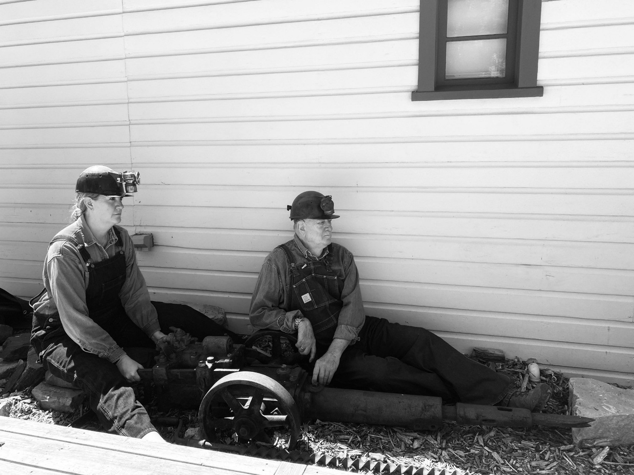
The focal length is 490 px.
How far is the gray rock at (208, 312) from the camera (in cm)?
450.4
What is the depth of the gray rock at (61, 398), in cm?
363.9
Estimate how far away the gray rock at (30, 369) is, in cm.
399.2
